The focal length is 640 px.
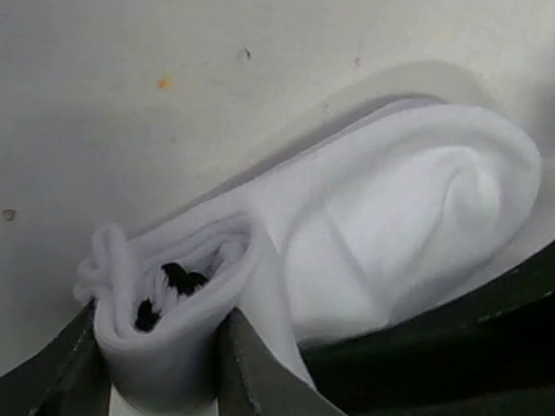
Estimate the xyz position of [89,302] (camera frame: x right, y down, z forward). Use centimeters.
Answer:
(-4.5, 2.2, 14.7)

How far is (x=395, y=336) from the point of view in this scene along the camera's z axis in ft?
0.65

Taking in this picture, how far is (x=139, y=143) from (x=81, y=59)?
2.4 centimetres

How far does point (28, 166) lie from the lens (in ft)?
0.42

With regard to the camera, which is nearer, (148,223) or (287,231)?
(148,223)

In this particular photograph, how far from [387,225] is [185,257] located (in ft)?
0.23

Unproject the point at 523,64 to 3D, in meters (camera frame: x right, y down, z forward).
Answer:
(0.079, -0.046, 0.223)

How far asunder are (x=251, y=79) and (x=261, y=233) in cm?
4.0

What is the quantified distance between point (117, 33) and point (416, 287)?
0.457 feet

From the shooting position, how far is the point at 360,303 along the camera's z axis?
0.20 metres

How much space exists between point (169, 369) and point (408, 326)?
87 millimetres

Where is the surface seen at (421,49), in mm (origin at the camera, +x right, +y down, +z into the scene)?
(40, -44, 188)

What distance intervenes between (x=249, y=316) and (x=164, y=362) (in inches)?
1.10

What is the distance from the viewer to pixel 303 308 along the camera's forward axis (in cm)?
19.1

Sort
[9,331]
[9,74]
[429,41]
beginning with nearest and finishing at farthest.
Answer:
[9,74], [9,331], [429,41]

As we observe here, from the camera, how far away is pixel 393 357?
196mm

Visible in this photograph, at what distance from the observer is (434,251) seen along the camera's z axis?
0.22 m

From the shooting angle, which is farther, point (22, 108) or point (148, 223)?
point (148, 223)

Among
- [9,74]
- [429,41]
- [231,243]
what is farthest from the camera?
[429,41]

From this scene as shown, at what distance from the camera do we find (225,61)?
0.15 meters

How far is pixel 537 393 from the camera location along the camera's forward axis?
0.17 m

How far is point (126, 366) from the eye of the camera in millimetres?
134

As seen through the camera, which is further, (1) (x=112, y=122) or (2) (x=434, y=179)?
(2) (x=434, y=179)
